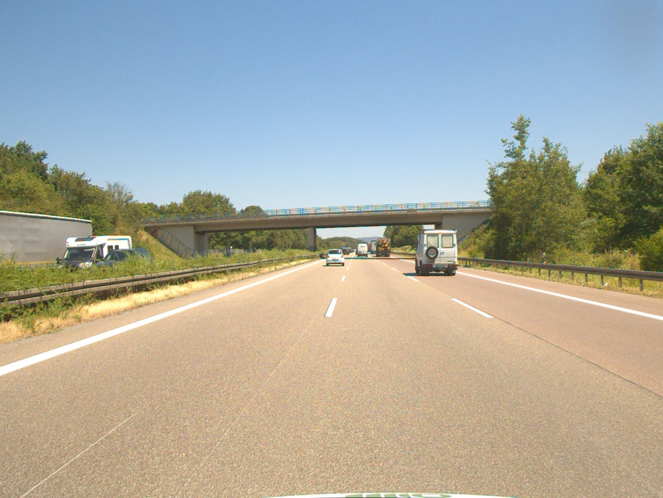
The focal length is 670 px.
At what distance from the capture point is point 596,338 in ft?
37.4

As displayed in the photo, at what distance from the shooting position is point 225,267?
36.8 metres

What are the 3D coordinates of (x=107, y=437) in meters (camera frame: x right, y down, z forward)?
(-1.84, 1.47, 5.60)

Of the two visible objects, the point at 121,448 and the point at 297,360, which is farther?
the point at 297,360

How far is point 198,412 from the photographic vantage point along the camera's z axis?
636 centimetres

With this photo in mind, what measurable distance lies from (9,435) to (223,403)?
195 centimetres

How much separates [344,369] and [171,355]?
2789mm

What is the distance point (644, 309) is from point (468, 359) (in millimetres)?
9111

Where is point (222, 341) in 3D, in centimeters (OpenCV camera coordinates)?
(-183, 148, 1134)

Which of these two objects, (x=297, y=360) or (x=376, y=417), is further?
(x=297, y=360)

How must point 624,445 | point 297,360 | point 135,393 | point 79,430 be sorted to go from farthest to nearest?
1. point 297,360
2. point 135,393
3. point 79,430
4. point 624,445

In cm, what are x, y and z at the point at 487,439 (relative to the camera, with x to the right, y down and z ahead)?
(128, 148, 543)

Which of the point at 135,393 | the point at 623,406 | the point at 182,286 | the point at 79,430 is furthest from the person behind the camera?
the point at 182,286

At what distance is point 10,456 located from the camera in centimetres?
517

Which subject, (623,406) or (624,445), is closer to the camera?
(624,445)

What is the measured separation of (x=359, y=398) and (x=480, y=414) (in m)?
1.33

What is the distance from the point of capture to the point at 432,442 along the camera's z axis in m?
5.32

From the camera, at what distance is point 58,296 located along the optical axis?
16029mm

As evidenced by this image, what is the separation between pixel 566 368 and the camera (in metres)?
8.43

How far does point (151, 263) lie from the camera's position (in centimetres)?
2417

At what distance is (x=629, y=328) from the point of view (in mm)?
12804

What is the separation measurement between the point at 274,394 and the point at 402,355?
2982mm

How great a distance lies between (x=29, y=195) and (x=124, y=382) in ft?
211
